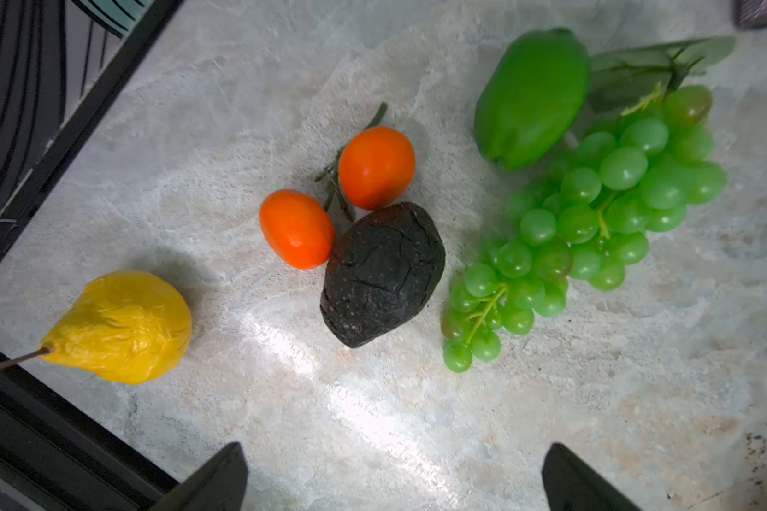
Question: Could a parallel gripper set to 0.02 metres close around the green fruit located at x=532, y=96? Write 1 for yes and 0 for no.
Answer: 0

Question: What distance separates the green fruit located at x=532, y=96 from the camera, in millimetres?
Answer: 147

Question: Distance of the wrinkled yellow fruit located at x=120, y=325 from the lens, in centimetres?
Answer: 15.0

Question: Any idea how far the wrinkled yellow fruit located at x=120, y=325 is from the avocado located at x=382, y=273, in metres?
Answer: 0.129

